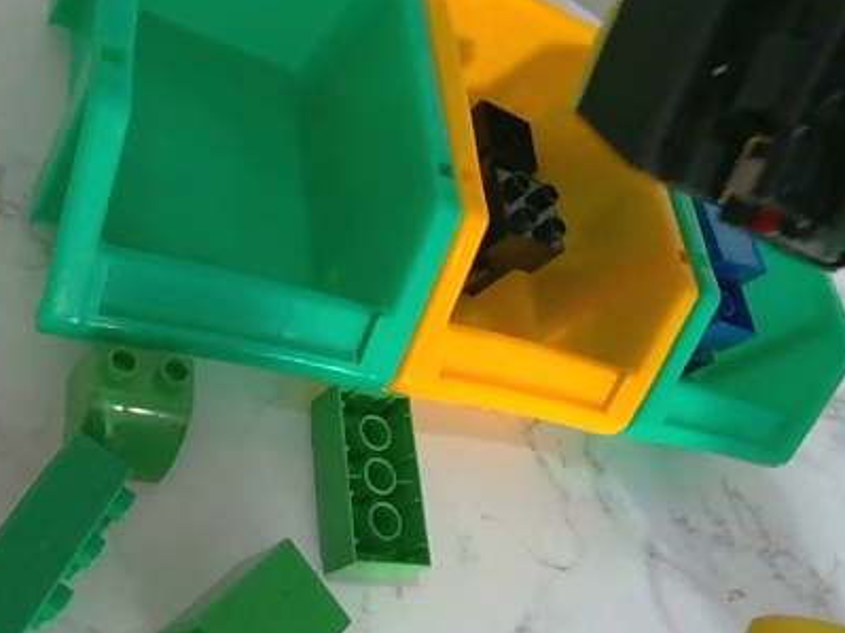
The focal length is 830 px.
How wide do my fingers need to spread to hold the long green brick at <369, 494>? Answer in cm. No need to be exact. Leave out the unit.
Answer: 4
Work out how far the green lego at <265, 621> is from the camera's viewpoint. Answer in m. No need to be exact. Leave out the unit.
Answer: 0.23
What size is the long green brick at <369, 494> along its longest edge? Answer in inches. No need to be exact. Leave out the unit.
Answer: 3
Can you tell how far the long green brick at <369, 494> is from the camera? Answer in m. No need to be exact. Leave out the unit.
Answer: 0.28
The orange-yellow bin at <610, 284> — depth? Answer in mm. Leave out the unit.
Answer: 355
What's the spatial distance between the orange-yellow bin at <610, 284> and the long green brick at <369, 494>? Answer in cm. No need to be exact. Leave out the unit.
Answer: 15
